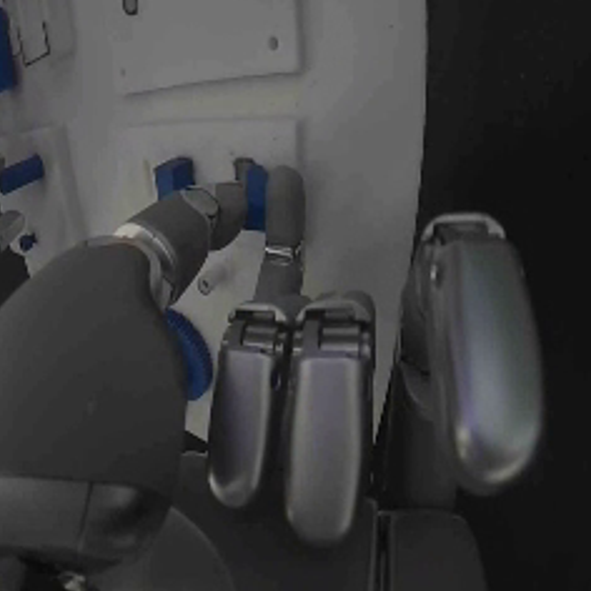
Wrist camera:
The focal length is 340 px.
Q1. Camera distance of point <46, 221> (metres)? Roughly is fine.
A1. 0.22 metres.

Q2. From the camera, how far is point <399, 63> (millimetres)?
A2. 116 millimetres.

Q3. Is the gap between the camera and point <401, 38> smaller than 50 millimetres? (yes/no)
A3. No.

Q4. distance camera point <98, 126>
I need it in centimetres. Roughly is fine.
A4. 18 centimetres.

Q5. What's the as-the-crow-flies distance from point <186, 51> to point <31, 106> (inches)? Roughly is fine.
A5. 7 inches.

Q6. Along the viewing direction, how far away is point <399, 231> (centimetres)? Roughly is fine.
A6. 14 centimetres.

